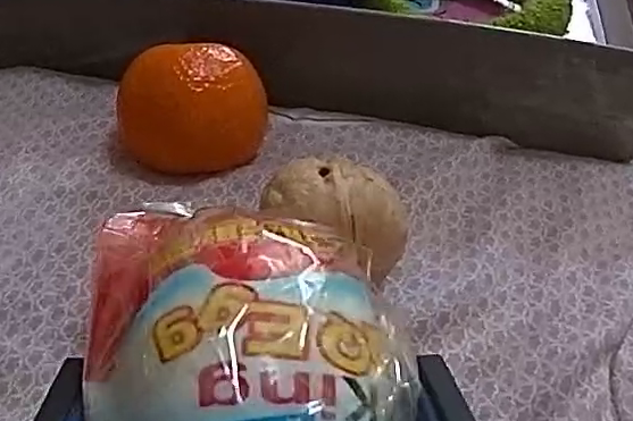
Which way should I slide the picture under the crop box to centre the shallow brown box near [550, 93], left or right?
left
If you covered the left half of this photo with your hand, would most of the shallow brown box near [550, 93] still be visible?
yes
